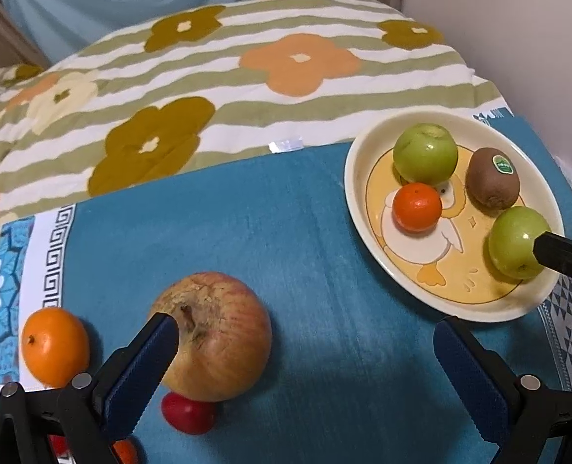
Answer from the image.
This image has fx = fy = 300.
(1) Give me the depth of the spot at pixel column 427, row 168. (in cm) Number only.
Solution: 20.5
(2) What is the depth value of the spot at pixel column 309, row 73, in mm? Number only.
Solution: 635
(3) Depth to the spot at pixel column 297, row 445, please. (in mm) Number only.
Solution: 157
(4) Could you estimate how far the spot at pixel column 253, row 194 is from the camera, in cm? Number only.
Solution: 25.1
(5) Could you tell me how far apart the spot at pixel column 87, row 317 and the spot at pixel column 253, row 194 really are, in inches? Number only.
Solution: 6.9
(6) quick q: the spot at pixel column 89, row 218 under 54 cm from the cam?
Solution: yes
